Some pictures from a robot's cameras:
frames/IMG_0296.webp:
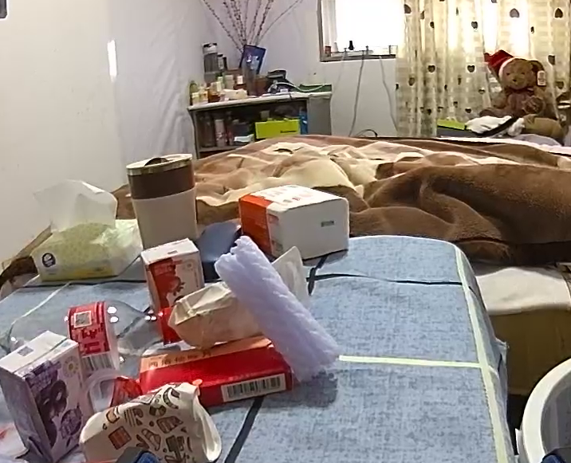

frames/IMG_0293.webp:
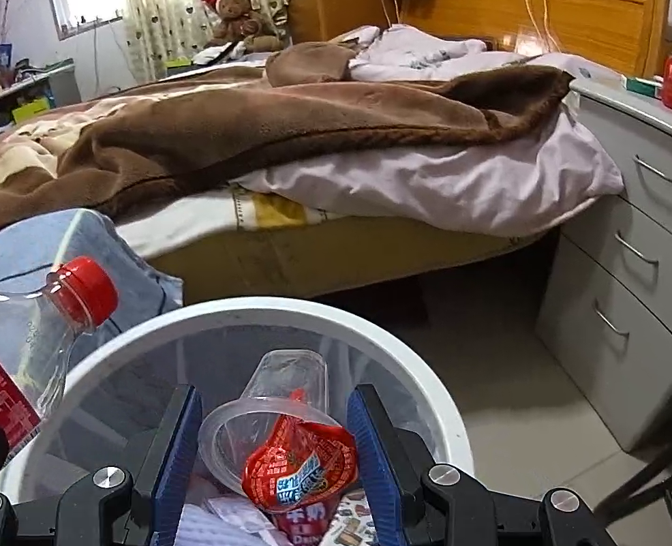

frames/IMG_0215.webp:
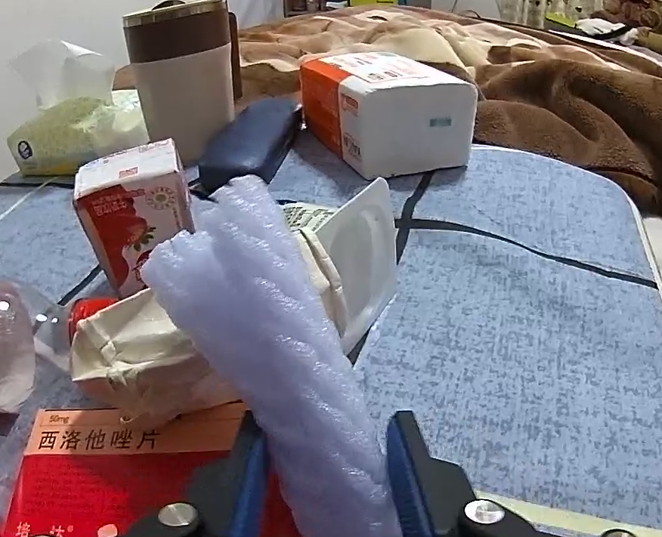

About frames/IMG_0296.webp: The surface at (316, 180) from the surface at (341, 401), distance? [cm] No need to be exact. 74 centimetres
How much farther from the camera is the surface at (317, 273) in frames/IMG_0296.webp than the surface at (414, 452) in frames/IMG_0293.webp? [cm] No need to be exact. 45 centimetres
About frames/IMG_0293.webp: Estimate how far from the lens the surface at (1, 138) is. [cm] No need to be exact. 125 centimetres
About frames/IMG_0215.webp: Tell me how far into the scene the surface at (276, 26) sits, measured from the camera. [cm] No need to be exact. 109 centimetres
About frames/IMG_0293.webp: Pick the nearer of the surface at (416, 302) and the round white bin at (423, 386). the round white bin at (423, 386)
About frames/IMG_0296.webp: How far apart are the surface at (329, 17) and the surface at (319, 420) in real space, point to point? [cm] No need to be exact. 289 centimetres
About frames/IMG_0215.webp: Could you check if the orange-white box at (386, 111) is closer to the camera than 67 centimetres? yes
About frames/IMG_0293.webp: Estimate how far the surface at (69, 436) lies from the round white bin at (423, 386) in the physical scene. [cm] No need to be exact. 21 centimetres
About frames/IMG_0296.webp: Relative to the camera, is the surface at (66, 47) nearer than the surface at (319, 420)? no
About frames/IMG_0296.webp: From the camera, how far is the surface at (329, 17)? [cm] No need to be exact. 280 centimetres
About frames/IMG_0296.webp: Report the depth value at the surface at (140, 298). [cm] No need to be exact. 52 centimetres
